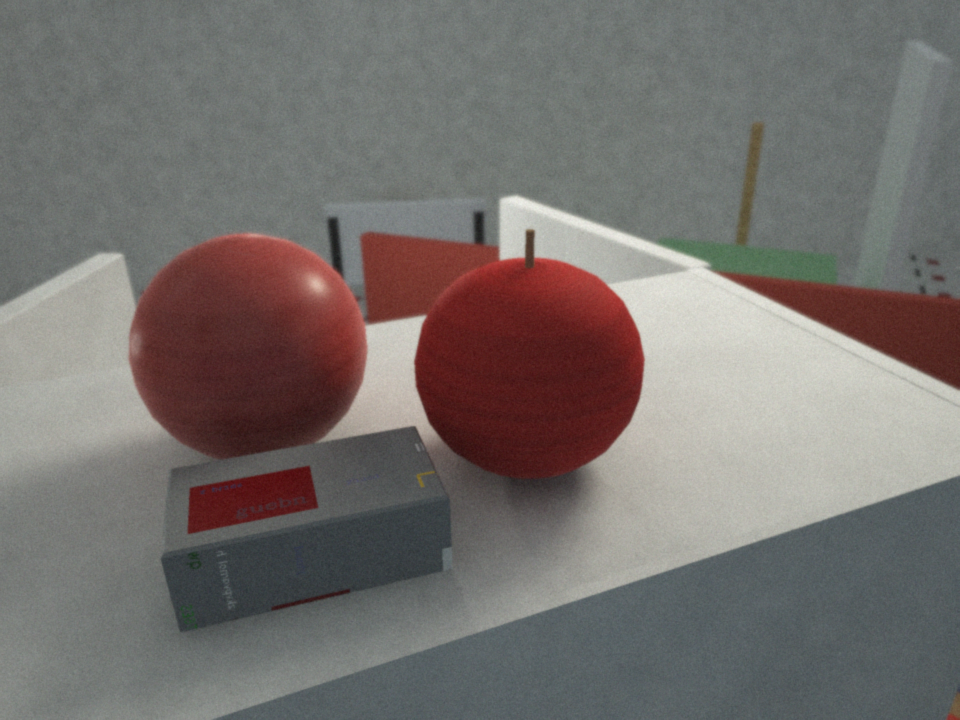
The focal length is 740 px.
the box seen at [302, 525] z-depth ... 6.4 inches
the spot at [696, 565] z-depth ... 7.2 inches
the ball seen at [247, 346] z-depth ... 7.4 inches
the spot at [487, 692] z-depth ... 6.8 inches
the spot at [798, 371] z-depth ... 10.7 inches
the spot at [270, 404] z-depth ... 7.6 inches
